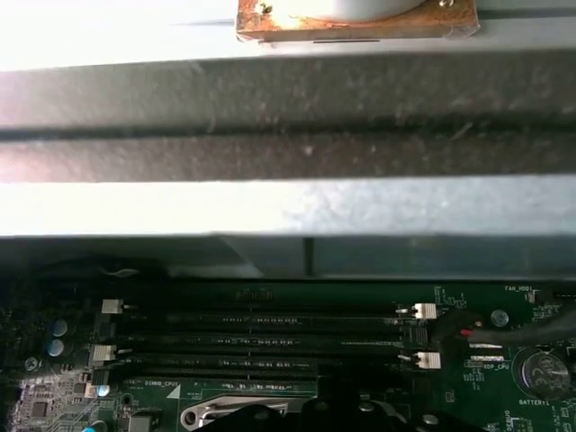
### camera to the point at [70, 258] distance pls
Looks like 150 mm.

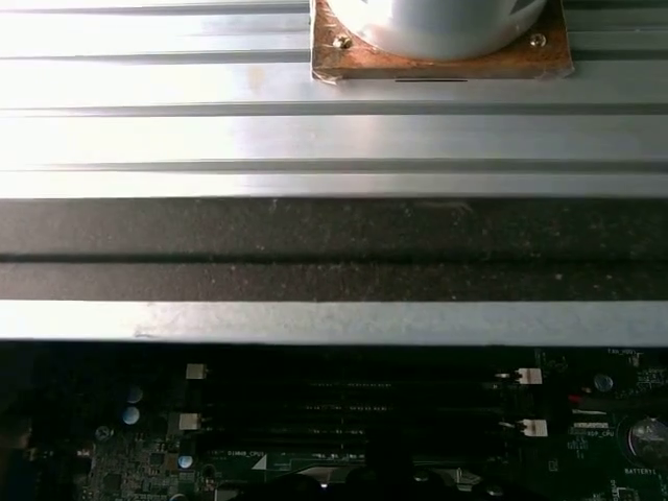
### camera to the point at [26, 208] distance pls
Looks like 54 mm.

